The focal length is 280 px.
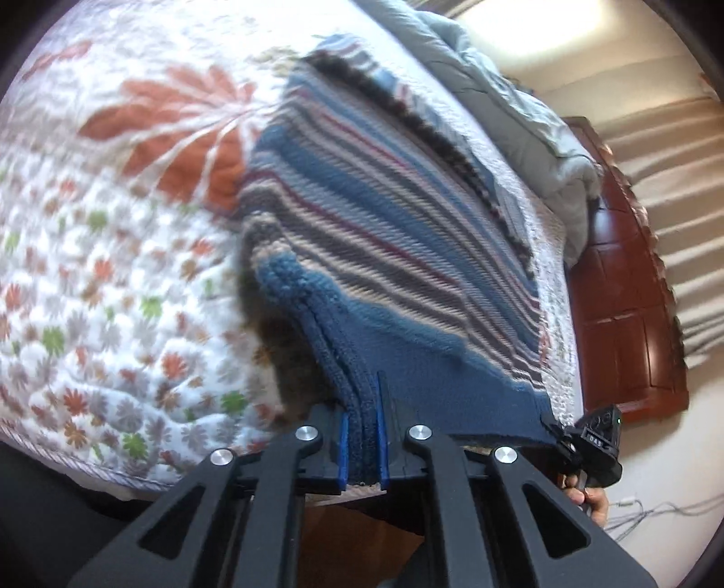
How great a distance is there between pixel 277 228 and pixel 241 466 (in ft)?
0.41

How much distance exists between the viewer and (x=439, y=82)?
670 mm

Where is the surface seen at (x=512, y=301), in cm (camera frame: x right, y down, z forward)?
(22.6, -1.0, 37.4)

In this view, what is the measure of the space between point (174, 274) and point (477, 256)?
0.32 meters

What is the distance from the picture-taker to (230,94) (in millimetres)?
155

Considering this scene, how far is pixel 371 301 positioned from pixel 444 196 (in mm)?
186

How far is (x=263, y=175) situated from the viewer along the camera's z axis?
0.15m

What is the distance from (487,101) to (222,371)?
3.396 feet

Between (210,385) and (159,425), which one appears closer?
(159,425)

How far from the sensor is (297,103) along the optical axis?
0.592 ft

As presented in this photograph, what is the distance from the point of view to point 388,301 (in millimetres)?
208

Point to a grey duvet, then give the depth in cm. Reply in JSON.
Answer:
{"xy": [512, 122], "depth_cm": 69.1}

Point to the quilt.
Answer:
[113,281]

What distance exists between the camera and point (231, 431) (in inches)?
4.80

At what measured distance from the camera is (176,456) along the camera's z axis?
9.8 centimetres

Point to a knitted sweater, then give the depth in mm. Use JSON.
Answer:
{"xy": [376, 235], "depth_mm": 211}

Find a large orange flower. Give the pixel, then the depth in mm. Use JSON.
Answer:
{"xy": [181, 131], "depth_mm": 126}

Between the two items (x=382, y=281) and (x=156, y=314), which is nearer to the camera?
(x=156, y=314)

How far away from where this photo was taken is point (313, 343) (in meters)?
0.12

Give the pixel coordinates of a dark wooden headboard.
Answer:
(629, 290)

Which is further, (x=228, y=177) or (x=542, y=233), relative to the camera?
(x=542, y=233)

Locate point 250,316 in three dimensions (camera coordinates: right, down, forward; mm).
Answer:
(-61, 5, 146)
